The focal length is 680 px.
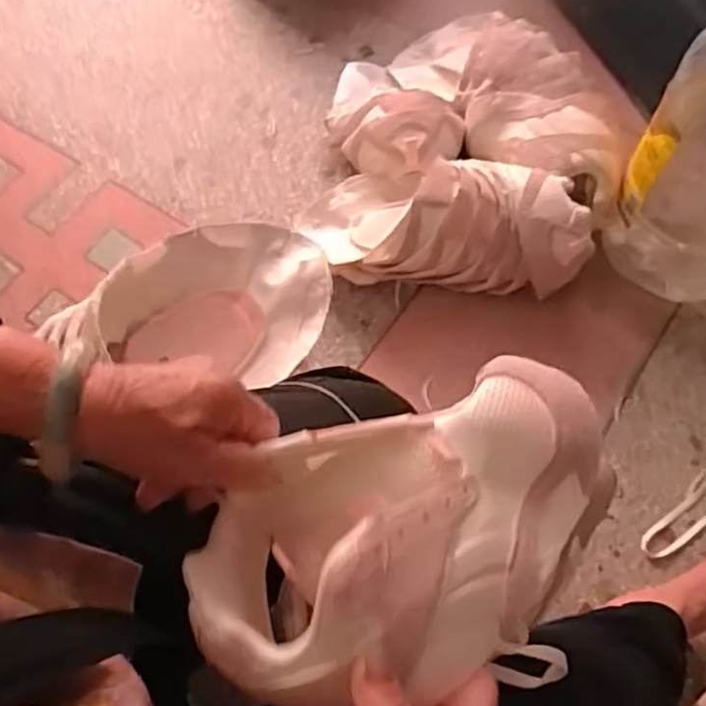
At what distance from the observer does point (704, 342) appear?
0.928 m

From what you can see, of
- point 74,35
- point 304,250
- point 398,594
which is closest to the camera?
point 398,594

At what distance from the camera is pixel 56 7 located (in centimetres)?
124.0

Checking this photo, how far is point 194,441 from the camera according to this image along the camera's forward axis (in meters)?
0.300

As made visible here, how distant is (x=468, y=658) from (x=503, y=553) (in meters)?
0.055

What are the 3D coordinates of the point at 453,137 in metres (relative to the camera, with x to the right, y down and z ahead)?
(0.131, -0.275, 0.996)

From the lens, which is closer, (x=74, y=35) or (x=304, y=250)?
(x=304, y=250)

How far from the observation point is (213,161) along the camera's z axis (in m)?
1.096

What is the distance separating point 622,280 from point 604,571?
41.3cm

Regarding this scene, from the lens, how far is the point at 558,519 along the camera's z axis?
0.344 m

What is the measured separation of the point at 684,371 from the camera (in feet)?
2.962

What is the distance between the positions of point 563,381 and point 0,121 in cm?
102.3

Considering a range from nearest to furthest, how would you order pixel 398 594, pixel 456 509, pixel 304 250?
1. pixel 398 594
2. pixel 456 509
3. pixel 304 250

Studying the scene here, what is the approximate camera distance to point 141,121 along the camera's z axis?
1.079 m

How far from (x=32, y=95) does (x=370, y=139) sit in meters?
0.543

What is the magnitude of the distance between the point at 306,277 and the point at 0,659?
0.417 m

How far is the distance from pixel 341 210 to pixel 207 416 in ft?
2.337

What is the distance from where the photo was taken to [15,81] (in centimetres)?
112.2

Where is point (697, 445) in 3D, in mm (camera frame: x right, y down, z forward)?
(419, 123, 850)

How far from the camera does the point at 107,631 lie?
10.83 inches

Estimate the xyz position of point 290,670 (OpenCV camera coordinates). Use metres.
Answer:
(-0.028, 0.141, 0.278)

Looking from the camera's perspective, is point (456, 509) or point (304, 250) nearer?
point (456, 509)
